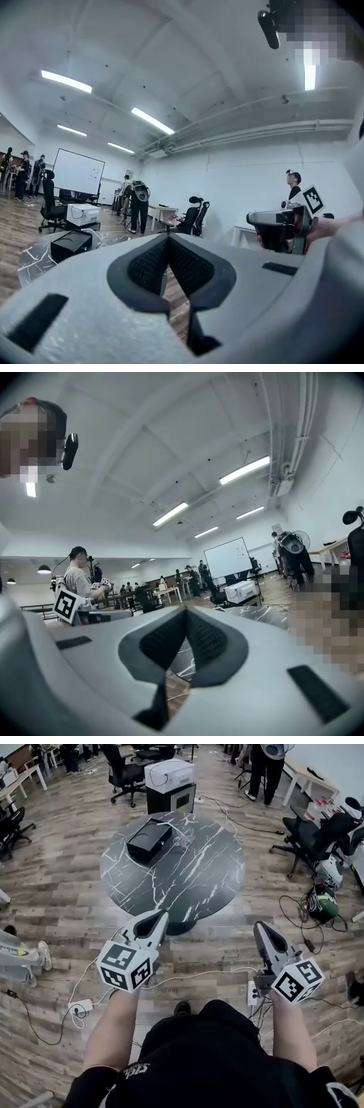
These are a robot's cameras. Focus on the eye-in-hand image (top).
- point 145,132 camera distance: 3.94 metres
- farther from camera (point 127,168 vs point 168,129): point 127,168
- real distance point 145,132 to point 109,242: 4.24 metres
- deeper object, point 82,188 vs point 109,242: point 82,188
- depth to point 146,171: 5.73 metres
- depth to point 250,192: 2.50 metres
